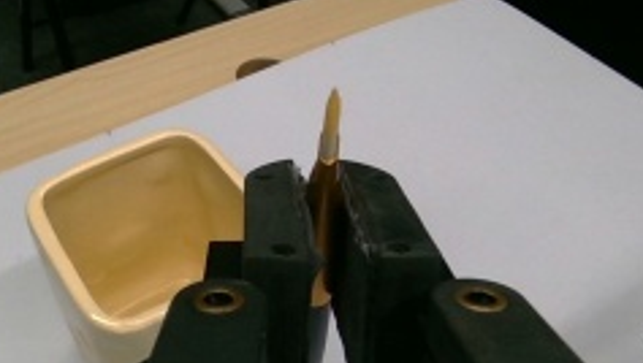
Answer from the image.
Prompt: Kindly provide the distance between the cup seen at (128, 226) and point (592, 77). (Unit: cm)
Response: 42.2

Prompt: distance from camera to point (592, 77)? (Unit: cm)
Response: 52.6

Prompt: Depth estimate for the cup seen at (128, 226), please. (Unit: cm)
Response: 27.8

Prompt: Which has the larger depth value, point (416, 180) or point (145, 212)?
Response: point (416, 180)

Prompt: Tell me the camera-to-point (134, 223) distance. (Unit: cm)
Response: 27.9

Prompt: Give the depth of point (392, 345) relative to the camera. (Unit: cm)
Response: 8.5

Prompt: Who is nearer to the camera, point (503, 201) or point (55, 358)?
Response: point (55, 358)

